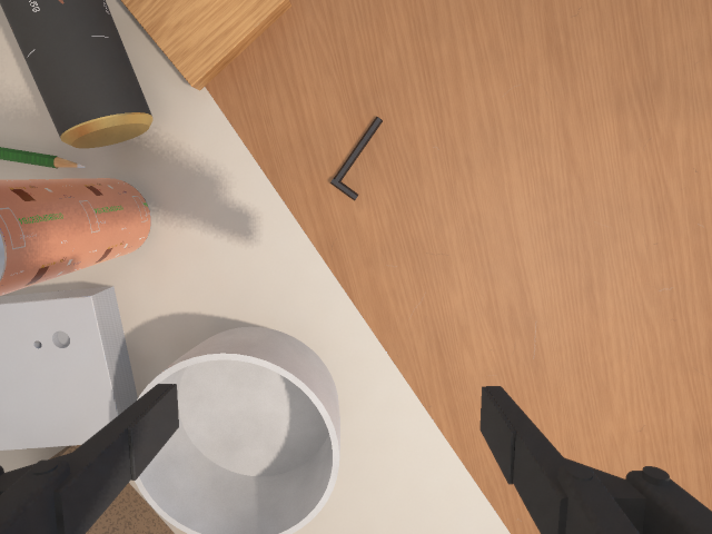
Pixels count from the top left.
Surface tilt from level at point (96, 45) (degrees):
52
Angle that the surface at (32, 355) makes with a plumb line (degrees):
90
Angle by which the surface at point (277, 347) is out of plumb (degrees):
4
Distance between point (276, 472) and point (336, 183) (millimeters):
226
